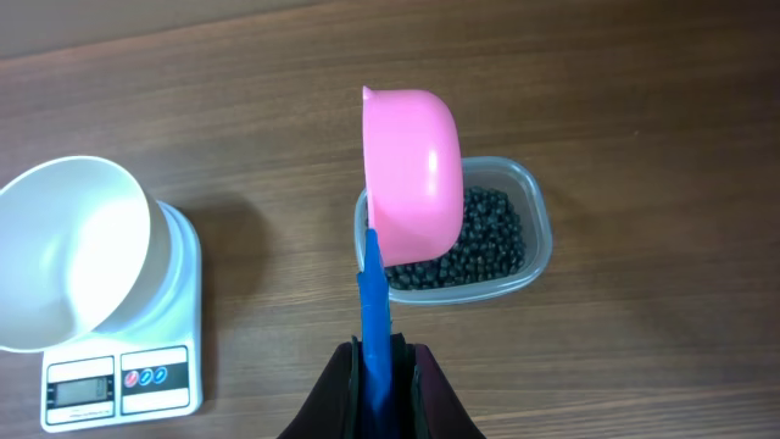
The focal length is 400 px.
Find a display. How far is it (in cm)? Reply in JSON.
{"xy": [85, 390], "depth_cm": 36.8}
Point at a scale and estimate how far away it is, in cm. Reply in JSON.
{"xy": [120, 376], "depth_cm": 36.9}
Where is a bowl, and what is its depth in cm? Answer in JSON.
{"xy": [494, 172], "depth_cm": 35.3}
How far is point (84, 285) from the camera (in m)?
0.381
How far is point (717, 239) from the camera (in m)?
0.379
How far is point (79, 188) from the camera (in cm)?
37.2
